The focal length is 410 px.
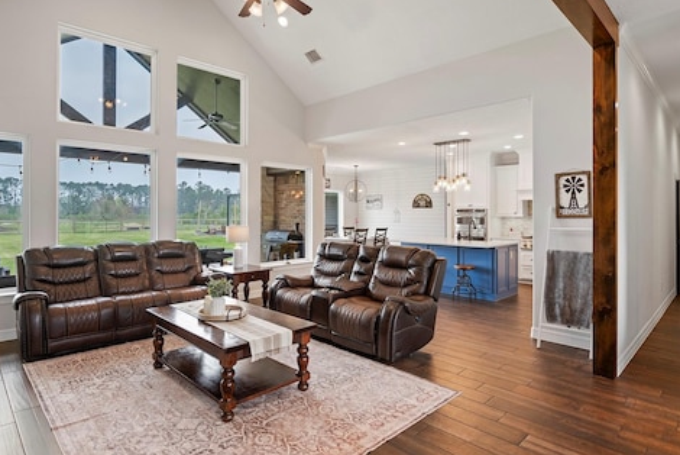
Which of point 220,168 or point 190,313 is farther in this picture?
point 220,168

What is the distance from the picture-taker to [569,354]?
4168 millimetres

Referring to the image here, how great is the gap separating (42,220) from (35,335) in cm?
164

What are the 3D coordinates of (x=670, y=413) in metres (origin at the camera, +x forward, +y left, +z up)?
(2.97, -2.31, -1.30)

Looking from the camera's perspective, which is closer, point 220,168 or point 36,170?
point 36,170

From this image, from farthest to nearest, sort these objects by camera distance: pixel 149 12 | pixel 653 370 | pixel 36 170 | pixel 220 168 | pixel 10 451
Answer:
pixel 220 168 > pixel 149 12 > pixel 36 170 > pixel 653 370 > pixel 10 451

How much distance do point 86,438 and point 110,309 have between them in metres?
1.83

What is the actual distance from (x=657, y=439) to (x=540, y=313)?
75.9 inches

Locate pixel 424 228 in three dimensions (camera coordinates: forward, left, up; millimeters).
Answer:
(10716, -2178, -10)

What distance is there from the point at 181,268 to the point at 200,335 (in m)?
2.35

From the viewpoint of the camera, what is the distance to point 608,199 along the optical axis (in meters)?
3.50

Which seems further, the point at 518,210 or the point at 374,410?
the point at 518,210

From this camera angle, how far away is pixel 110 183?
17.5 ft

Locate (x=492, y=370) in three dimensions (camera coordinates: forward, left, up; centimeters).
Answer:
(370, -135, -126)

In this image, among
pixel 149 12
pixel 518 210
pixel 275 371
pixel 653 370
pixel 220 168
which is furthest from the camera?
pixel 518 210

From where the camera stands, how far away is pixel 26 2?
4.45 m

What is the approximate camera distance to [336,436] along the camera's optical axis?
2544mm

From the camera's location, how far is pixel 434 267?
420cm

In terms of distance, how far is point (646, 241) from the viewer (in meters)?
4.64

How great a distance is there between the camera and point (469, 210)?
9246 millimetres

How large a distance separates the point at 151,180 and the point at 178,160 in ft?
1.64

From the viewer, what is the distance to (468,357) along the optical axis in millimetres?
4008

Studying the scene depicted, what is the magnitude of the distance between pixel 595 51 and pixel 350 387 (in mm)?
3451
